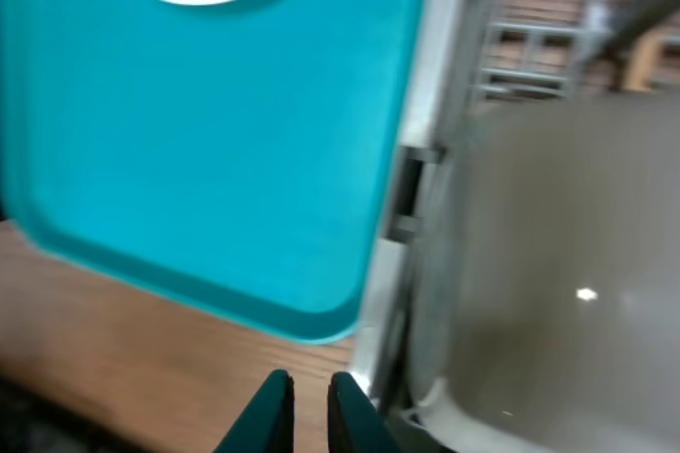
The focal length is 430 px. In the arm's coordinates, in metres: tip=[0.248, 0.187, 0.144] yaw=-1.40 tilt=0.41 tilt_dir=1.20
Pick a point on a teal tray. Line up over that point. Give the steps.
Teal tray: at (196, 119)
Going straight down, the gripper lands at: (363, 309)
Error right in the image ≈ -0.134 m
Error up in the image ≈ 0.068 m
Image right, in the arm's axes = (cos(yaw), sin(yaw)) = (cos(-1.40), sin(-1.40)) = (0.170, -0.985)
Image up, in the arm's axes = (-sin(yaw), cos(yaw)) = (0.985, 0.170)
Move = error right × image right + error up × image up = -0.134 × (0.170, -0.985) + 0.068 × (0.985, 0.170) = (0.044, 0.144) m
Goal = tip + move = (0.248, 0.187) + (0.044, 0.144) = (0.292, 0.331) m
Length of the move = √(0.044² + 0.144²) = 0.151 m
Already lined up (within 0.02 m)? 0.151 ≥ 0.02, so no
